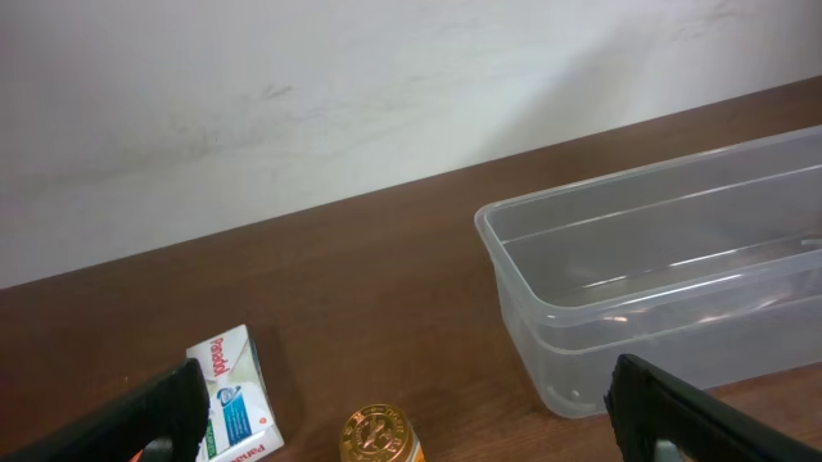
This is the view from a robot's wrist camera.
**For the next grasp on the white Panadol box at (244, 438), shift left or shift right? Reply in plain English.**
Measured against the claw, the white Panadol box lies left.

**Tell me the along-axis distance from the gripper's tips to the gold-capped jar. Reply in plain English.**
In the gripper's forward direction, the gap from the tips to the gold-capped jar measures 7.8 cm.

**Sideways move to line up with the light-blue label, please. Reply in plain English.**
I need to move sideways to line up with the light-blue label, and the move is 12.9 cm to the left.

**How far laterally do the gripper fingers have to travel to be aligned with the gold-capped jar? Reply in plain English.**
In the left-right direction, the gold-capped jar is displaced from the claw by 1.7 cm to the left.

**In the tool frame, what's the up-or-down component of the offset to the white Panadol box from the tool axis? Reply in plain English.**
In the eye-in-hand camera, the up/down gap between the gripper's aim and the white Panadol box is 16.3 cm down.

**tcp to the light-blue label along the approach axis, how far
Reply in plain English.**
The fingertips would draw even with the light-blue label after a forward move of 14.1 cm.

